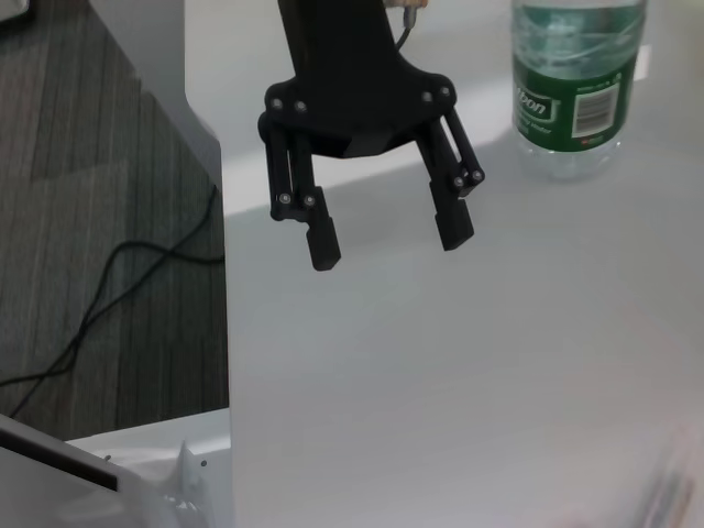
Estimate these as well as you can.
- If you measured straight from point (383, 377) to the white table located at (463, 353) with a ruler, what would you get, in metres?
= 0.04
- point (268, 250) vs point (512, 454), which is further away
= point (268, 250)
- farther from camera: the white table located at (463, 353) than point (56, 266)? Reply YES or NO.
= NO
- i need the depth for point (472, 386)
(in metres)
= 0.33
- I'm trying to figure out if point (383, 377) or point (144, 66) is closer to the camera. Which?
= point (383, 377)
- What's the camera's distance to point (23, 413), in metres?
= 1.24
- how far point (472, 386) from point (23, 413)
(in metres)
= 1.15
